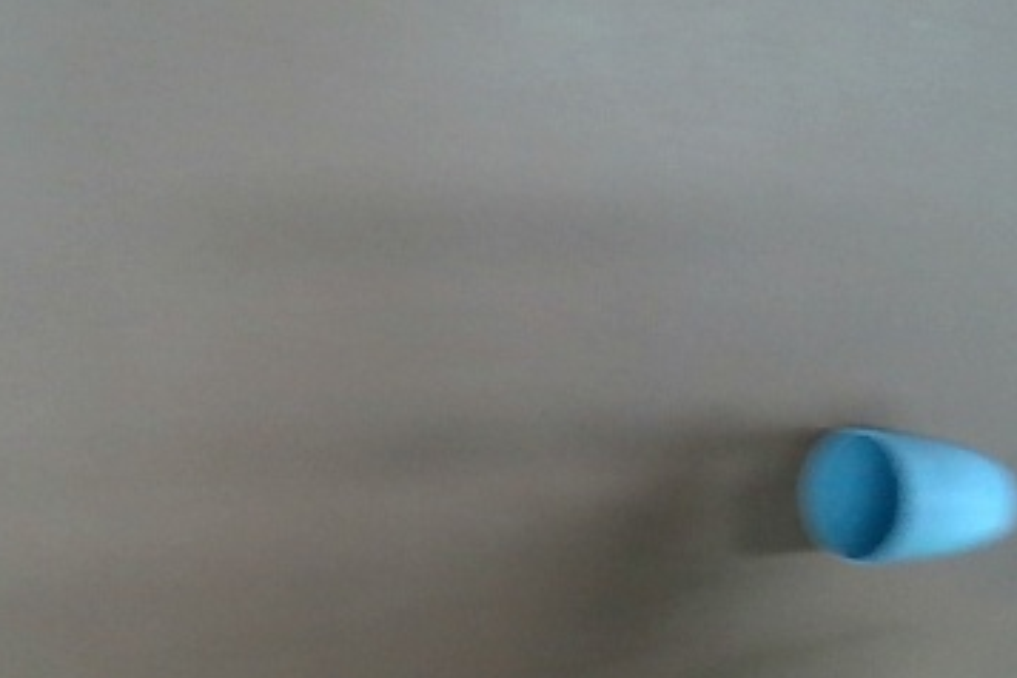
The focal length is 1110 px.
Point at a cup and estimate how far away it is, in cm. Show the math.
Position in the image: (907, 499)
Endpoints: (911, 437), (911, 559)
Size in the image = 559 − 437 = 122 px
True size ≈ 7.1 cm
Distance = focal length × true size ÷ size in the image = 1110 × 7.1 ÷ 122 = 64.6 cm
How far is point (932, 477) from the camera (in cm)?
63.1
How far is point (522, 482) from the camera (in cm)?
60.8
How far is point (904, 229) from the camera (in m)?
0.645
